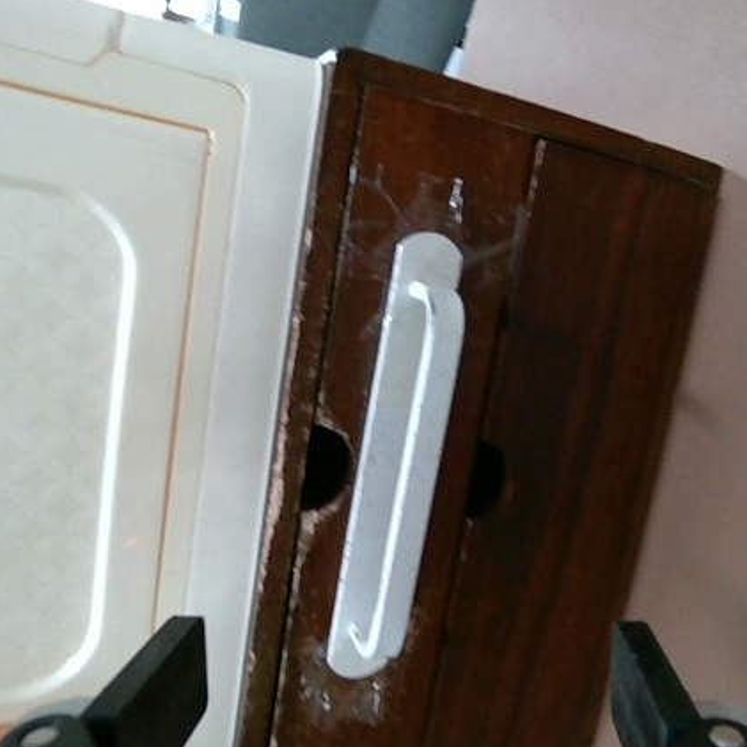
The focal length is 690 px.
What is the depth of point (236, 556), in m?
0.305
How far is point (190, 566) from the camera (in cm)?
29.8
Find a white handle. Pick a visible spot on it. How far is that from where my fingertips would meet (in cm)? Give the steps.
Where the fingertips would meet: at (403, 596), depth ≈ 16.3 cm
White handle: at (423, 325), depth ≈ 29.8 cm
Ahead = object depth - fingertip depth = 29.8 - 16.3 = 13.5 cm
Right of the fingertips ≈ -0.1 cm
Down from the fingertips ≈ -7.4 cm
Straight-line distance = √(ahead² + right² + down²) = √(13.5² + (-0.1)² + (-7.4)²) = 15.4 cm
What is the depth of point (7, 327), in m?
0.252
